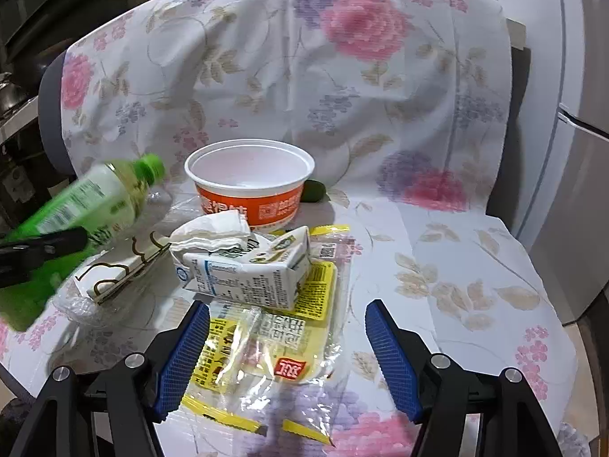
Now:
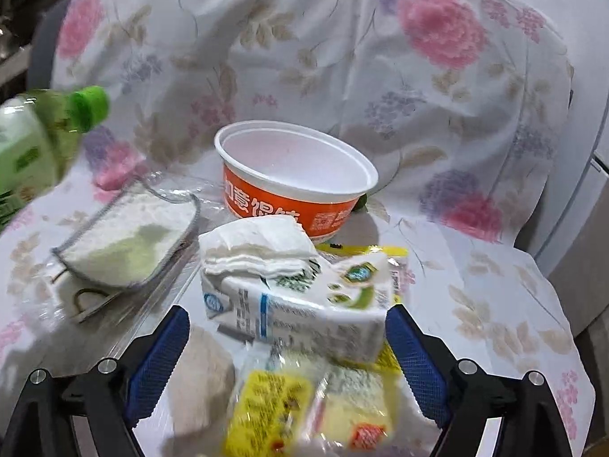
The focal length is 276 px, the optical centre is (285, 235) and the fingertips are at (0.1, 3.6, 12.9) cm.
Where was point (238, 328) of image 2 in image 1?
[200, 291]
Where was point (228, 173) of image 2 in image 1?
[197, 187]
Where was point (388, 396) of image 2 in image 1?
[310, 338]
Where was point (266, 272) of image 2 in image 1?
[211, 248]
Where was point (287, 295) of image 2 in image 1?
[223, 261]
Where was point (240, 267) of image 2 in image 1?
[193, 246]
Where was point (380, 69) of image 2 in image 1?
[313, 79]
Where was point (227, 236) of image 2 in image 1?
[187, 227]
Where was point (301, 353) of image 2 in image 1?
[240, 304]
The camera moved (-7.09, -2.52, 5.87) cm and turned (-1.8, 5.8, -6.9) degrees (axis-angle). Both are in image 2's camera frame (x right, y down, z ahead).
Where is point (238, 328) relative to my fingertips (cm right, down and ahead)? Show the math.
In image 1: (200, 291)
Lens distortion: small
Corrected for the turn = (200, 291) rotated by (1.8, -5.8, 6.9) degrees = (163, 271)
Parallax in x = 163 - 238 = -75 px
Pixels from centre = 163 - 285 = -122 px
Depth = (focal length × move right - pixels from centre × move ahead) / parallax = (276 × (-7.09) - (-122) × 5.87) / (-75) = (-1956.84 - (-716.14)) / (-75) = -1240.7 / (-75) = 16.5 cm
Right of the camera ≈ -3.0 cm
Down from the camera ≈ 5.8 cm
Offset = (right, down, depth) - fingertips = (-3.0, 5.8, 16.5) - (0.1, 3.6, 12.9) = (-3.1, 2.2, 3.6) cm
If I closed now, would that point be between the fingertips? no
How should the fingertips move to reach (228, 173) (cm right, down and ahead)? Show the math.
In image 1: (197, 187)
Lens distortion: too large to triangulate
Depth ≈ 20.8 cm
Right of the camera ≈ -4.4 cm
Down from the camera ≈ -4.9 cm
Offset = (right, down, depth) - fingertips = (-4.4, -4.9, 20.8) - (0.1, 3.6, 12.9) = (-4.5, -8.5, 7.9) cm
If I closed now, would that point be between the fingertips? no
